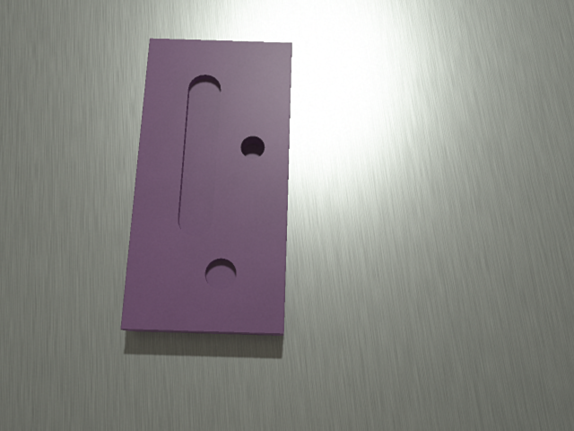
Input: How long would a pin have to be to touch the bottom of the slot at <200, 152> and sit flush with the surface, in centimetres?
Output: Roughly 0.4 cm
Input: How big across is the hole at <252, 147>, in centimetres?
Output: Roughly 1.3 cm
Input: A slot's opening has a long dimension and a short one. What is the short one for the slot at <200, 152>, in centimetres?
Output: Roughly 1.7 cm
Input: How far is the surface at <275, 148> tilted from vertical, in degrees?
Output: Roughly 90°
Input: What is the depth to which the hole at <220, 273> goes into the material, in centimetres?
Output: Roughly 0.5 cm
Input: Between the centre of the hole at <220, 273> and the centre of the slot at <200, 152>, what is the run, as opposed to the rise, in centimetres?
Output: Roughly 6.4 cm
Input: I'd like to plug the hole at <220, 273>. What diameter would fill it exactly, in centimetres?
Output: Roughly 1.5 cm
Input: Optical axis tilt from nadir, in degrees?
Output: Roughly 14°
